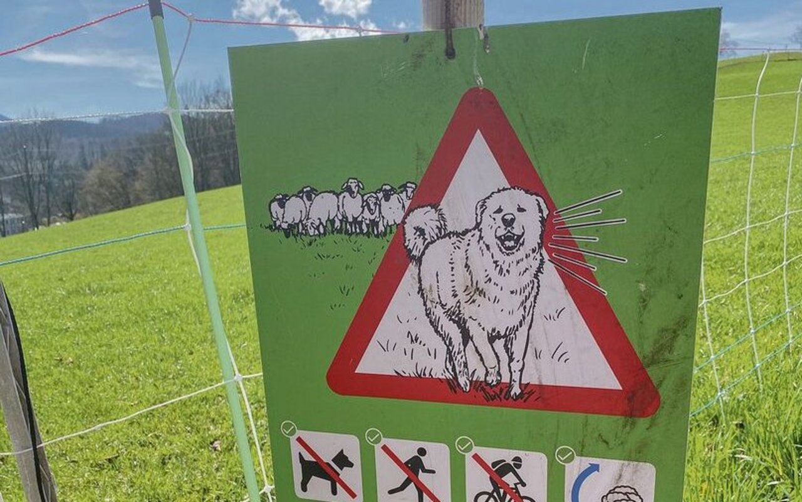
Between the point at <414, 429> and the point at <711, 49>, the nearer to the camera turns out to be the point at <711, 49>.
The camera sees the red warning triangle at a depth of 64 centimeters.
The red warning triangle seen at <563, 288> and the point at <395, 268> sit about 14 centimeters from each other.
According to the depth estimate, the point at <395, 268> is 67 centimeters from the camera.
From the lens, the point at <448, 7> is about 65 centimeters away.
